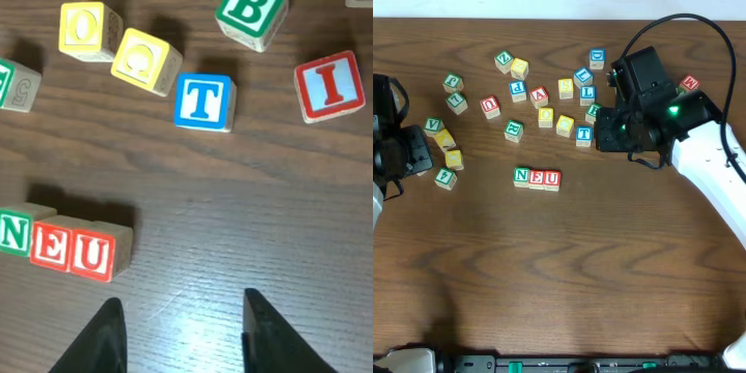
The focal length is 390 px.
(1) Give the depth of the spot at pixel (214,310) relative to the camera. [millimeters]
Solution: 259
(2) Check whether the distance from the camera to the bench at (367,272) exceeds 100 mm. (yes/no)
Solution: yes
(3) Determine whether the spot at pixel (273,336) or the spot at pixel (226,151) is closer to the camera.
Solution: spot at pixel (273,336)
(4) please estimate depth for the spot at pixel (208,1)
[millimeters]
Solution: 244
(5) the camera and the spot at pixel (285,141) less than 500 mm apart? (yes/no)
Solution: yes
